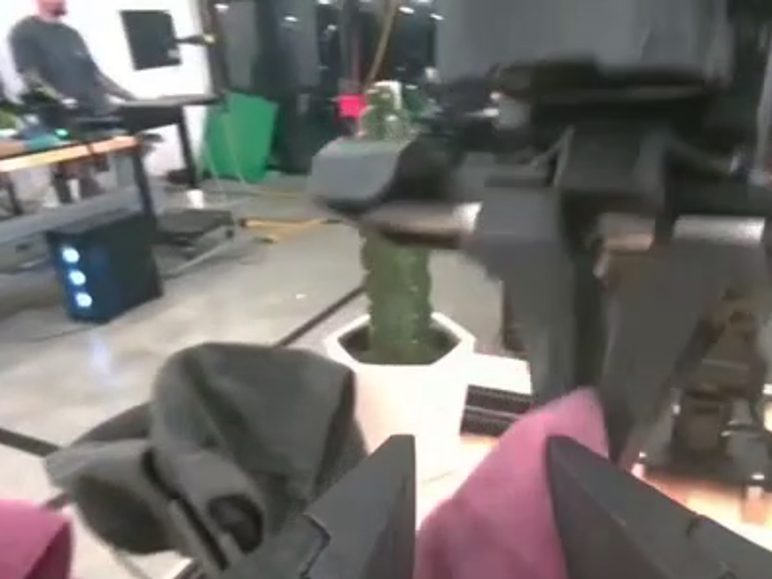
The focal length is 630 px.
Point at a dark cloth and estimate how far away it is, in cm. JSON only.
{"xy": [240, 441], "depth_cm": 48.0}
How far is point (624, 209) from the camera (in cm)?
14.8
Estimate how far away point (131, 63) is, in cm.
371.1
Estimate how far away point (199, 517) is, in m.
0.378
